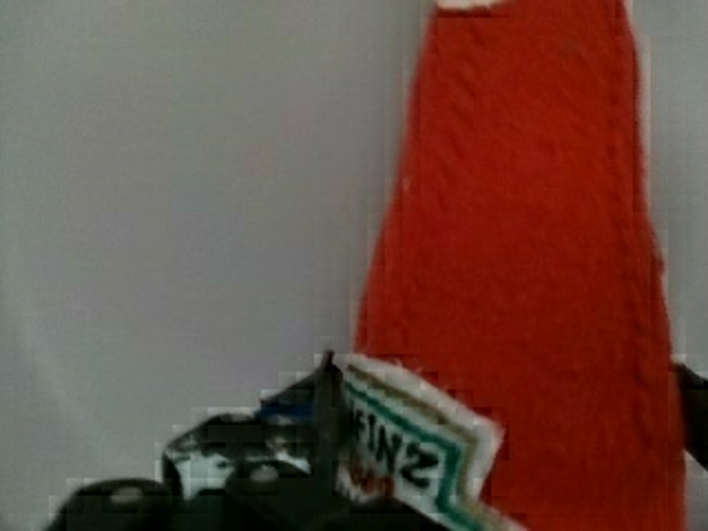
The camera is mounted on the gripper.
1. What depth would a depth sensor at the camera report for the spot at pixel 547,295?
approximately 15.6 cm
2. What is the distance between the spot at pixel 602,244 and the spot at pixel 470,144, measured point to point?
approximately 3.9 cm
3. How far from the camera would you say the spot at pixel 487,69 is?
approximately 17.0 cm
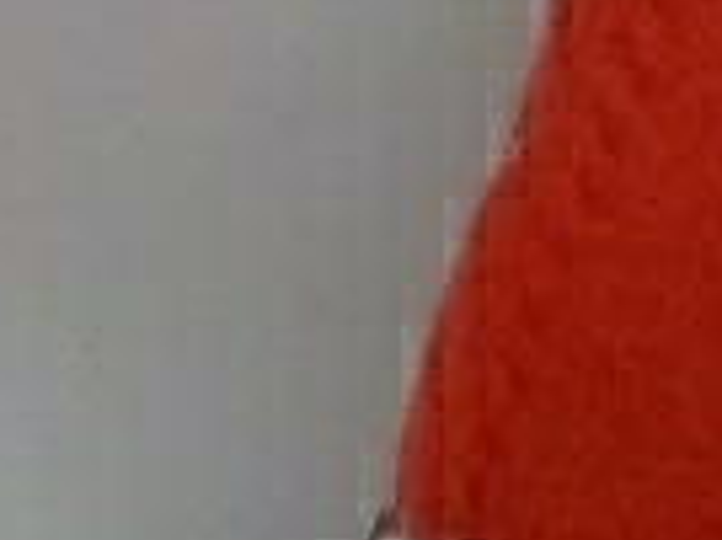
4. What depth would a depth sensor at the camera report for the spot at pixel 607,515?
approximately 14.6 cm
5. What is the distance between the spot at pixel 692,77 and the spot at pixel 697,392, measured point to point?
approximately 3.2 cm
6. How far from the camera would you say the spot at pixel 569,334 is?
approximately 15.3 cm
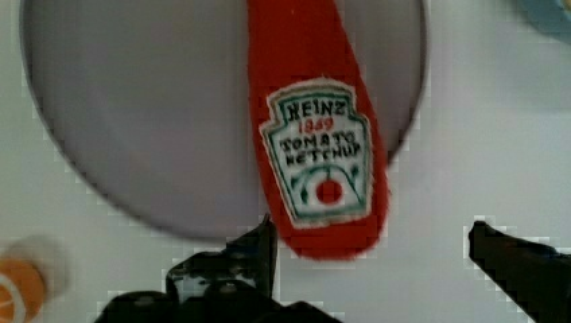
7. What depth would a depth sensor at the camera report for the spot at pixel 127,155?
approximately 25.2 cm
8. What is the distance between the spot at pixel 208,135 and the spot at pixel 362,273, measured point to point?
approximately 12.6 cm
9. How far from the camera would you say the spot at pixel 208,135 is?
approximately 25.6 cm
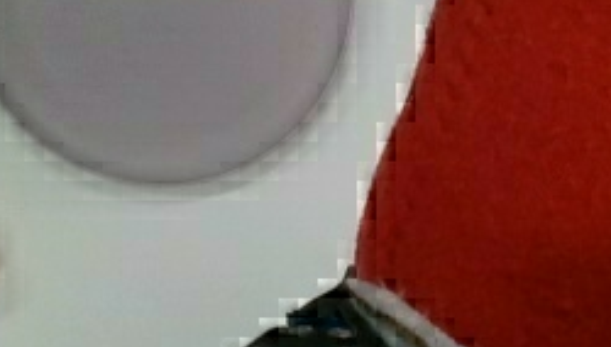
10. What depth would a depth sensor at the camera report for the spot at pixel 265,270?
approximately 49.3 cm
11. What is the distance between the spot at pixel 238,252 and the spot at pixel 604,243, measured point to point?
approximately 36.5 cm
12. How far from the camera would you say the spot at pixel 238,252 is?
approximately 49.3 cm
